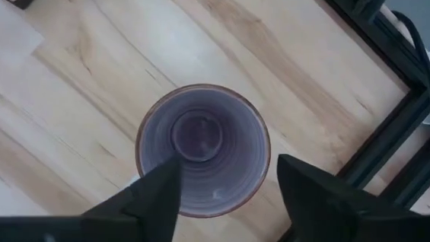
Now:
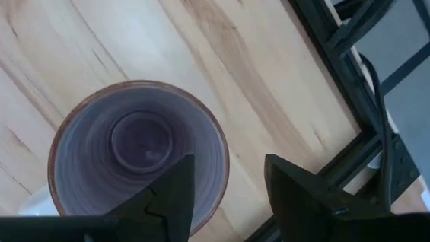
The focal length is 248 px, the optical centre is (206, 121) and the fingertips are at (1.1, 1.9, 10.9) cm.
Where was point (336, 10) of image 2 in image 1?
out of view
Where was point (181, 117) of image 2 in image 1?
[224, 109]
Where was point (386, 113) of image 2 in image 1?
out of view
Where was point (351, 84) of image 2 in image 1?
[389, 46]
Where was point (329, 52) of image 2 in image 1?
[358, 19]
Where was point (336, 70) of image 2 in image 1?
[369, 35]
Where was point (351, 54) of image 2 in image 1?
[382, 15]
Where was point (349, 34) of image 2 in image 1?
out of view
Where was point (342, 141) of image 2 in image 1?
[389, 103]
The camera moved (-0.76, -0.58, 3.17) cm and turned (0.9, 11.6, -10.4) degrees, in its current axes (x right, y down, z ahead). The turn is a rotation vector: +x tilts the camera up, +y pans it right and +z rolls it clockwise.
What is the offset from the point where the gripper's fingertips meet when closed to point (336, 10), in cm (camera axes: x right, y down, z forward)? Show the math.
Match in image 1: out of view, so can't triangulate
Estimated depth: about 28.5 cm
Right of the camera: about 15.1 cm
Down from the camera: about -12.9 cm
From the fingertips = (right, down, depth) - fingertips = (15.1, -12.9, 28.5) - (1.1, 1.9, 10.9) = (14.0, -14.8, 17.6) cm
Between the fingers? no
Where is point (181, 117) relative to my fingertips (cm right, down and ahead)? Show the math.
Match in image 1: (224, 109)
Lens distortion: small
Without the rotation = (224, 109) rotated by (-0.9, -11.6, 10.4) degrees = (175, 112)
Parallax in x = 175 - 181 = -6 px, too small to triangulate
Estimated depth: about 16.5 cm
Right of the camera = (x - centre x) * depth / focal length = (181 - 206) * 16.5 / 248 = -1.7 cm
Down from the camera = (y - centre y) * depth / focal length = (117 - 121) * 16.5 / 248 = -0.3 cm
From the fingertips = (right, down, depth) - fingertips = (-1.7, -0.3, 16.5) - (1.1, 1.9, 10.9) = (-2.8, -2.2, 5.6) cm
Between the fingers? no
